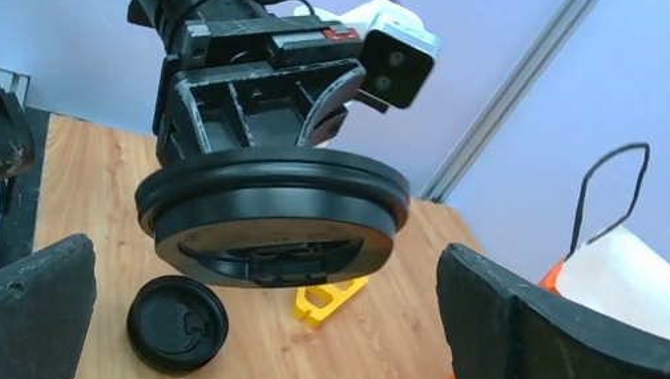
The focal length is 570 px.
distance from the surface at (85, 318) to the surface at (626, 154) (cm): 83.3
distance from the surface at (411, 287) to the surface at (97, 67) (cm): 53.0
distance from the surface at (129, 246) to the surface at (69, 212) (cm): 7.5
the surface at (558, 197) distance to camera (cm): 90.1
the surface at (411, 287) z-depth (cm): 80.4
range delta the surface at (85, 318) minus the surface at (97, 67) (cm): -61.8
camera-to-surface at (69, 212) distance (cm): 59.6
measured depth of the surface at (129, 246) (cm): 60.0
